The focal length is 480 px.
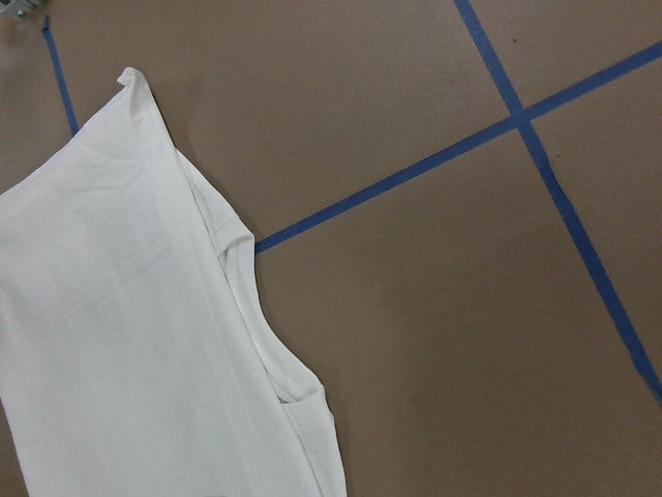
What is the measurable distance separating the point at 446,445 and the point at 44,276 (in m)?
0.432

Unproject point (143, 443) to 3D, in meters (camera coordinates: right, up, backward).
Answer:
(-0.175, -0.182, -0.442)

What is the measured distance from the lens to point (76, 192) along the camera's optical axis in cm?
49.7

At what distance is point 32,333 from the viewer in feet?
1.652

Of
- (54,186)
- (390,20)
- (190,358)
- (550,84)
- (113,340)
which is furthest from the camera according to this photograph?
(54,186)

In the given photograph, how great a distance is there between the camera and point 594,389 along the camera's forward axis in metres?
0.327

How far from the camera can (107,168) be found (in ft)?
1.585

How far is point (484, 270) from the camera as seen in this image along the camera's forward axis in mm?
358

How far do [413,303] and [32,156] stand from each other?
45.2cm

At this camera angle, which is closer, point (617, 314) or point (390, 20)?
point (617, 314)

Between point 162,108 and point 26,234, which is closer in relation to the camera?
point 162,108

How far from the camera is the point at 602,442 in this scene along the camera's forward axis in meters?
0.322

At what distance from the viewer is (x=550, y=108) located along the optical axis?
1.157 feet

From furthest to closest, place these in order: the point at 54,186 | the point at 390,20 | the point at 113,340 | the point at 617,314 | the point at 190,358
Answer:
the point at 54,186, the point at 113,340, the point at 190,358, the point at 390,20, the point at 617,314

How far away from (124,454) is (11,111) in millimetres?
406

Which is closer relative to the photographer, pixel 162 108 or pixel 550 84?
pixel 550 84

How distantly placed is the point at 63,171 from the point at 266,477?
0.372m

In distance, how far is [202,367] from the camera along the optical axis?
427 millimetres

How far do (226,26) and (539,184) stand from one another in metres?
0.321

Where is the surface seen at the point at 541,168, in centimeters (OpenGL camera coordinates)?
(15.4, 5.8, -35.1)

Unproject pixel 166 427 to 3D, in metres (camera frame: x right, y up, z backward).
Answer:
(-0.151, -0.163, -0.434)

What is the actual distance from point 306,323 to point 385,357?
72mm

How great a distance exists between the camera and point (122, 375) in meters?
0.459
